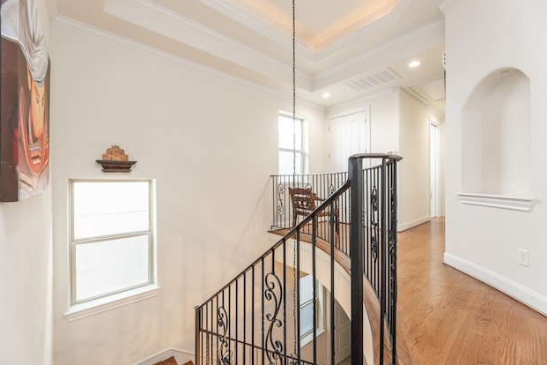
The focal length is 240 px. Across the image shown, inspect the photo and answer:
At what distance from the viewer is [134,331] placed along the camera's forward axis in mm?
3144

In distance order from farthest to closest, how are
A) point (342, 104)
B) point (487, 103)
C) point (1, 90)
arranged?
point (342, 104)
point (487, 103)
point (1, 90)

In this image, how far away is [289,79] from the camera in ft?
14.8

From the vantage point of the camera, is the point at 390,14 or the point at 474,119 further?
the point at 390,14

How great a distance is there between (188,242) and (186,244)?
53 mm

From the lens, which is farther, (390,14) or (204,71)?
(204,71)

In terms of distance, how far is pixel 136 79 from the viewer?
10.5 feet

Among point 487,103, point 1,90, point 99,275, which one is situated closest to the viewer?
point 1,90

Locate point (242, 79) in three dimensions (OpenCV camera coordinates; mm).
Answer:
(-569, -1873, 4340)

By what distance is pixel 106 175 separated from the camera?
2937 millimetres

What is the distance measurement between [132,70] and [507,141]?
446 centimetres

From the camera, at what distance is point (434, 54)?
3453 mm

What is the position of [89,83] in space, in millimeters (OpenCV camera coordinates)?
(-2222, -1195, 2841)

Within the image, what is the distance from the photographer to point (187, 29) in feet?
10.6

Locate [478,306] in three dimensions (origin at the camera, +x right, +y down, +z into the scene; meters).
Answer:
(1.70, 1.02, 2.00)

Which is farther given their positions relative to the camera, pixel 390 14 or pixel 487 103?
pixel 390 14

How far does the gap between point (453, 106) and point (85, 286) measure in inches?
194

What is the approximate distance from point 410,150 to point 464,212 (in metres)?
2.67

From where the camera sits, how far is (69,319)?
8.94 feet

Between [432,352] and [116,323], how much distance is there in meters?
3.45

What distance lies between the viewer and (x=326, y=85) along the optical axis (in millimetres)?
4671

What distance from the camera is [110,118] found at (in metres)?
2.98

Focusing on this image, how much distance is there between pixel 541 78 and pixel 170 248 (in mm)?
4302
